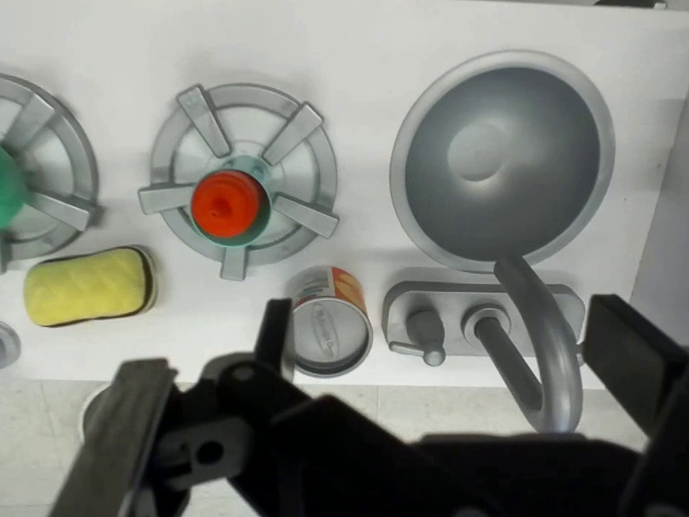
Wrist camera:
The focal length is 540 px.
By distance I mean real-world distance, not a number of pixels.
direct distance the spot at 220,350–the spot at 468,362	21.8 cm
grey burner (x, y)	294,134
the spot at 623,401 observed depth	14.3 cm
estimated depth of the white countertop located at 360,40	38.6 cm
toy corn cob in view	no
